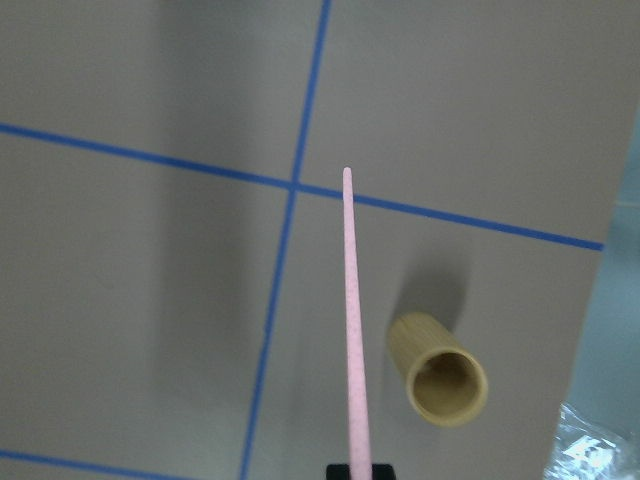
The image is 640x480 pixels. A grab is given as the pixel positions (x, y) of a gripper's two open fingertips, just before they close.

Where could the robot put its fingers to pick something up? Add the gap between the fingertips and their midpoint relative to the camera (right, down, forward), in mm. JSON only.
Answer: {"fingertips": [[402, 397], [472, 348]], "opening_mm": 90, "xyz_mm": [121, 141, 484]}

